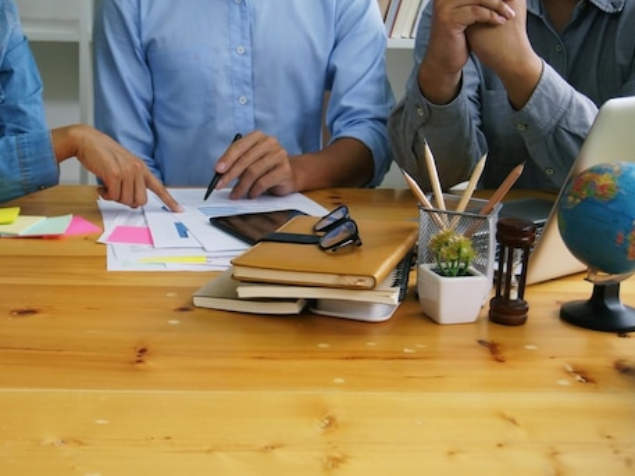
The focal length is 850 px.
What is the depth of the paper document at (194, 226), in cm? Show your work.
Edge pixels: (101, 216), (327, 211)
Physical size ≈ 32.9 cm
Apparent size = √((327 − 101)² + (216 − 211)²) = 226 px
Distance from the camera = focal length × physical size ÷ apparent size = 850 × 32.9 ÷ 226 = 123.7 cm
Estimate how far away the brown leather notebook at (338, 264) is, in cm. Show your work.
Edge pixels: (240, 254), (400, 262)
Physical size ≈ 16.9 cm
Apparent size = √((400 − 240)² + (262 − 254)²) = 160 px
Distance from the camera = focal length × physical size ÷ apparent size = 850 × 16.9 ÷ 160 = 89.8 cm
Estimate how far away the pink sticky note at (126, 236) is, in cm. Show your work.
Edge pixels: (107, 239), (152, 241)
Physical size ≈ 6.4 cm
Apparent size = √((152 − 107)² + (241 − 239)²) = 45 px
Distance from the camera = focal length × physical size ÷ apparent size = 850 × 6.4 ÷ 45 = 120.9 cm
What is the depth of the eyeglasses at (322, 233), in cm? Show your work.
Edge pixels: (257, 243), (347, 208)
Physical size ≈ 10.9 cm
Apparent size = √((347 − 257)² + (243 − 208)²) = 97 px
Distance from the camera = focal length × physical size ÷ apparent size = 850 × 10.9 ÷ 97 = 95.5 cm
